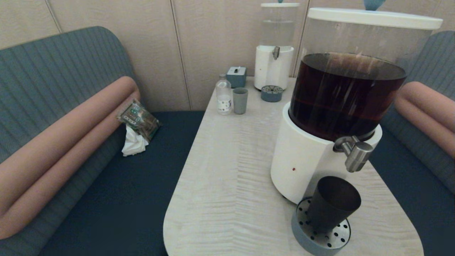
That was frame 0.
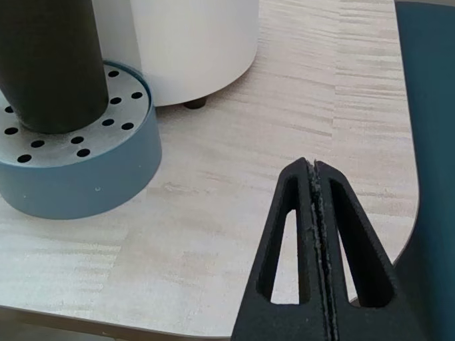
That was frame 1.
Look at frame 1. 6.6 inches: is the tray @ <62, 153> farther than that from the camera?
yes
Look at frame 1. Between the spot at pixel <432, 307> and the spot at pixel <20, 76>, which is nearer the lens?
the spot at pixel <20, 76>
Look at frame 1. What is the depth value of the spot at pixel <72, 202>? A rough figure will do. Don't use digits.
eleven inches
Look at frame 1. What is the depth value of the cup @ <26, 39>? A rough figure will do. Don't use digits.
ten inches
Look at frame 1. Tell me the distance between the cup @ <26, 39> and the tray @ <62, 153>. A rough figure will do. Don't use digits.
three inches
